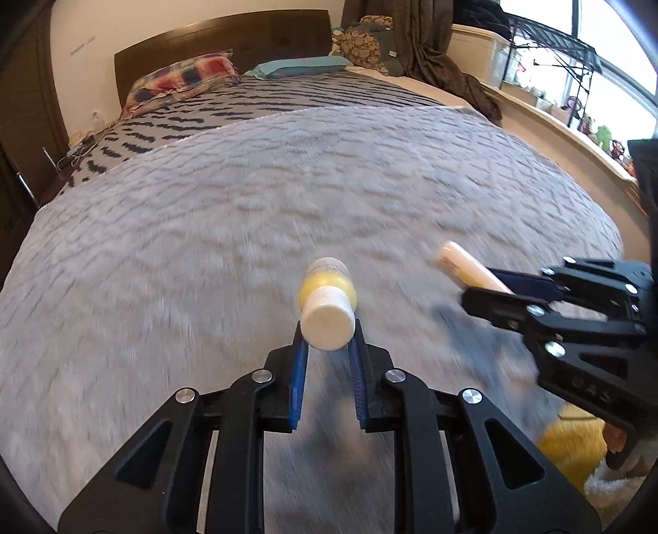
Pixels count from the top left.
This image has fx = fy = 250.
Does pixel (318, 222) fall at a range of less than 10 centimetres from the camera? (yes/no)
No.

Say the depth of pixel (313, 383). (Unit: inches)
6.3 inches from the camera.

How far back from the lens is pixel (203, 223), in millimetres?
Pixel (203, 223) sits about 270 millimetres away.

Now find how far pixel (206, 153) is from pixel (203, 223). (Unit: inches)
Approximately 8.9 inches.

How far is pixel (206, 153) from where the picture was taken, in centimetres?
40.4 centimetres, roughly.

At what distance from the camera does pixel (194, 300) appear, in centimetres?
I'd say 20.2 centimetres.

